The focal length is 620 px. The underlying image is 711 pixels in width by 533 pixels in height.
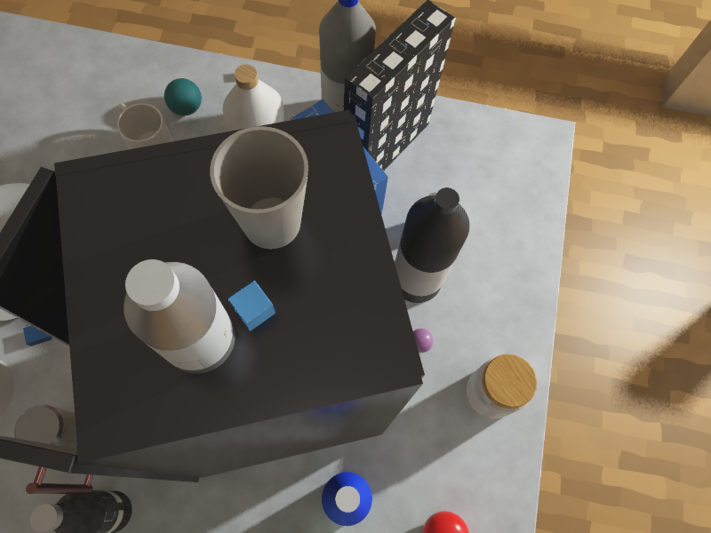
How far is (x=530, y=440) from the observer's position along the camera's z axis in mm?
981

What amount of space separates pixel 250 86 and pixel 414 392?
492mm

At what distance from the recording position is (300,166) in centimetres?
48.9

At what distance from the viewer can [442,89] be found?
6.883 ft

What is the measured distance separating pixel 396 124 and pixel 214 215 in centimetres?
52.9

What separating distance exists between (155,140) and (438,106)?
0.526 meters

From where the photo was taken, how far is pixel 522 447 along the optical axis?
977 millimetres

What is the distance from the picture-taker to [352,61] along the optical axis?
0.964 m

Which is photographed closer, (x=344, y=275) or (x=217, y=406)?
(x=217, y=406)

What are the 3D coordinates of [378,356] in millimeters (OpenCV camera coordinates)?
(19, 76, 524)

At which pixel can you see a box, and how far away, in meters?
(399, 83), 0.902 meters

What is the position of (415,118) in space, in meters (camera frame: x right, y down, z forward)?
(0.105, -0.258, 1.080)

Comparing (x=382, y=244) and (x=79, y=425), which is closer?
(x=79, y=425)

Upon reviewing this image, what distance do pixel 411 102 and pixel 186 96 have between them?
0.411m

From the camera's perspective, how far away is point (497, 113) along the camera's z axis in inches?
46.80

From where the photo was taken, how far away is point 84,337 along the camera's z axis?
522 mm

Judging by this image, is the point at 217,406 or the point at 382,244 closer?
the point at 217,406

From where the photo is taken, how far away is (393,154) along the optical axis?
1114 millimetres

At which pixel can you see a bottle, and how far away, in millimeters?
(178, 315), 405 millimeters

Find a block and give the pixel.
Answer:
(35,336)
